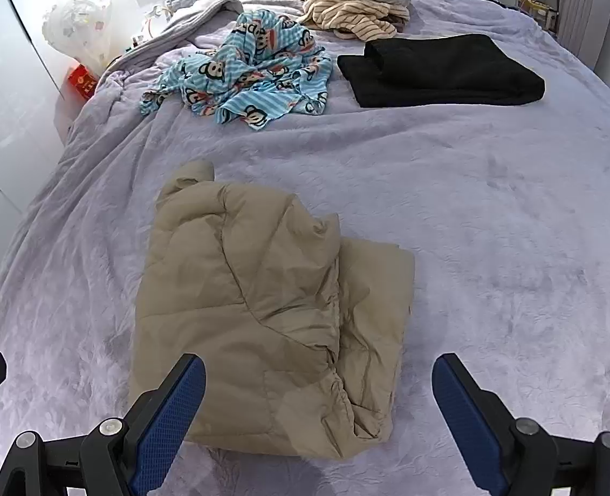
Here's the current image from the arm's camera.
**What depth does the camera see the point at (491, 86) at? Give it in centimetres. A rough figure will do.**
61

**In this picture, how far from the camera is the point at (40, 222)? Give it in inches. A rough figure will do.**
22

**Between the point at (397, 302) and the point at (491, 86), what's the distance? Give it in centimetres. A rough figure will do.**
62

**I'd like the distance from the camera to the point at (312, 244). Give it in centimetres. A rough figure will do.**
33

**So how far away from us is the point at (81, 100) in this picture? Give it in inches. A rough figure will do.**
64

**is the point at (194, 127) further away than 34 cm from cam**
yes

